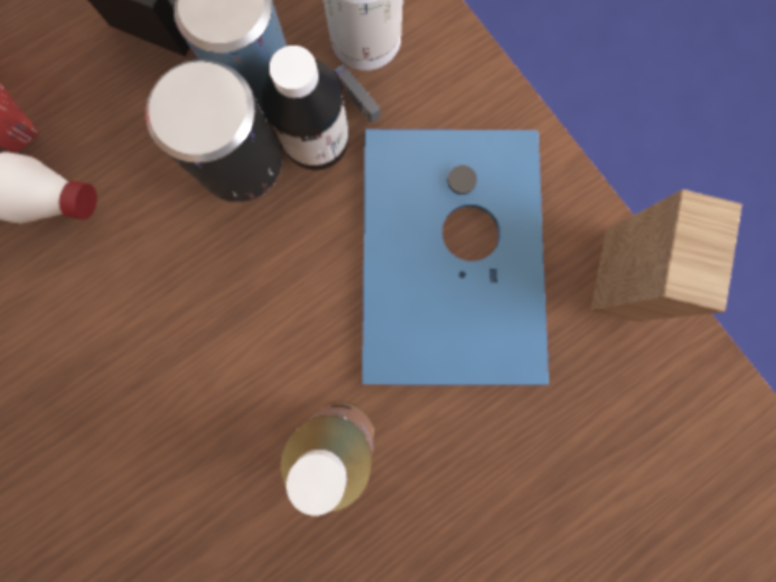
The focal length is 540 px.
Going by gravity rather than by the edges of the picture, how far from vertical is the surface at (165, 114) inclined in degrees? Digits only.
90
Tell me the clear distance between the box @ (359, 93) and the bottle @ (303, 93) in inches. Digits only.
0.7
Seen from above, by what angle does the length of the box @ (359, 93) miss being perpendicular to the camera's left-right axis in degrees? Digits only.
42
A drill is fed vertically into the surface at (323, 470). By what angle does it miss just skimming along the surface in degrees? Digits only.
90
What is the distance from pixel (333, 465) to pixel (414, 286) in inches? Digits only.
7.7
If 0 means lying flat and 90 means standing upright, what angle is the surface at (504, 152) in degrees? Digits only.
0
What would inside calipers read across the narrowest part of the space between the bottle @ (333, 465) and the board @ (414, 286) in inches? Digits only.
0.7
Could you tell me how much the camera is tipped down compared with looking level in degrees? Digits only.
84
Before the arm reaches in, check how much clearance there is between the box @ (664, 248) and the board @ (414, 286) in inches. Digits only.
1.6
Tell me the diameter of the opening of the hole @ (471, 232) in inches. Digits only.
1.9
